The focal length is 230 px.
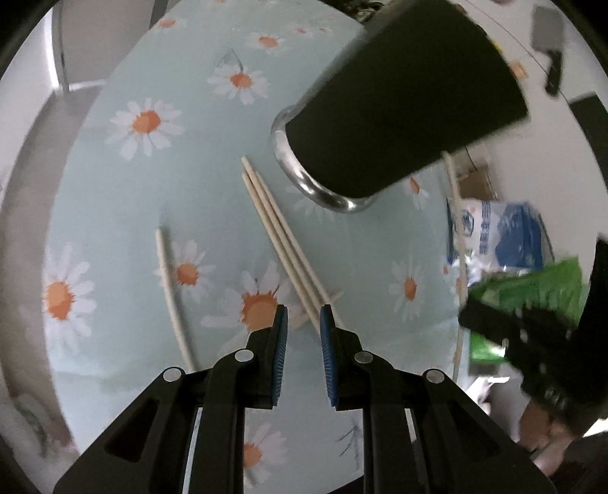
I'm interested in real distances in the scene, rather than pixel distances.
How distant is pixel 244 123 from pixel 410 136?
0.415 ft

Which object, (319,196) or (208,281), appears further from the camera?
(319,196)

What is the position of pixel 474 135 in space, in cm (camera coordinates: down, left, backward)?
(-6.9, -9.8, -9.6)

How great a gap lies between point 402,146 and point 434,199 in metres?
0.212

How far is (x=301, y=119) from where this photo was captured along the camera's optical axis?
0.481 ft

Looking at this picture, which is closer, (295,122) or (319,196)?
(295,122)

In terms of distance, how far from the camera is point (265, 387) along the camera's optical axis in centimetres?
6.9

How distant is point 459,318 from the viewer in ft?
0.418

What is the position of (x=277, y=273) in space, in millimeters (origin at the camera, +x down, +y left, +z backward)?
(13, 19, -155)

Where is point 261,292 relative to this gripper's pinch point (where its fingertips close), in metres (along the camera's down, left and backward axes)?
(-0.010, 0.028, -0.016)

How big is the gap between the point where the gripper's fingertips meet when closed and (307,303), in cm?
3.1

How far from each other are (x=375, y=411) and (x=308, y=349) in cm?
10.6

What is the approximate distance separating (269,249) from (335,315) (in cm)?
6.8

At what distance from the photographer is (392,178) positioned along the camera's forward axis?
155 mm

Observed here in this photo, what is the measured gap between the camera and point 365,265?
7.73 inches

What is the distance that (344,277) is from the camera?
18.2 cm

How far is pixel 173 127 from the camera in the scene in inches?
5.25

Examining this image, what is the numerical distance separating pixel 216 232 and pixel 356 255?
11.2 cm

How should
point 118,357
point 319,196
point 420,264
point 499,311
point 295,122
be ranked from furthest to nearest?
point 420,264 → point 319,196 → point 295,122 → point 499,311 → point 118,357

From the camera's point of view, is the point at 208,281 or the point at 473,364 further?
the point at 473,364

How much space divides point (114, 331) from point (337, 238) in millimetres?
171

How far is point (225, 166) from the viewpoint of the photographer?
0.150 m

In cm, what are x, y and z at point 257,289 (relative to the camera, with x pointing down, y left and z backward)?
(2.2, 3.0, -14.6)

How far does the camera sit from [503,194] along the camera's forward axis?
289mm

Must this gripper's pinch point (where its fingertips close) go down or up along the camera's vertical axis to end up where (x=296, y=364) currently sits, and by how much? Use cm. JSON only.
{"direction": "down", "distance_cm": 4.0}

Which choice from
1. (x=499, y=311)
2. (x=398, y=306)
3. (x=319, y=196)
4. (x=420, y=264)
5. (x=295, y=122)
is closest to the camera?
(x=499, y=311)

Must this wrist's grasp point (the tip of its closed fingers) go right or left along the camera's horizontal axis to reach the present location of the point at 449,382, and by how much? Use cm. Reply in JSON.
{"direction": "right", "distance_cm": 5.0}
